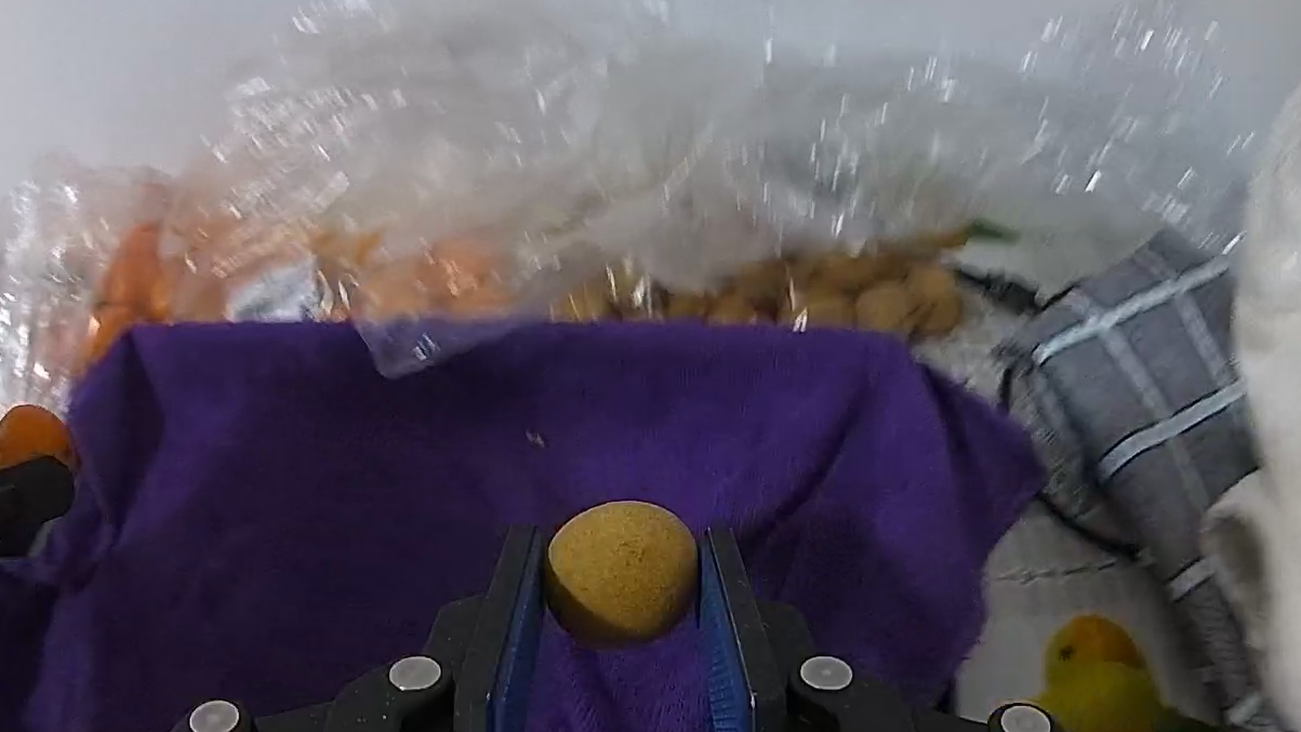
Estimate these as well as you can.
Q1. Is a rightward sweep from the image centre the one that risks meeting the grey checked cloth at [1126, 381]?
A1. yes

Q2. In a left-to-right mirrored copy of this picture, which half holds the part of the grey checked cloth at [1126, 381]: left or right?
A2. left

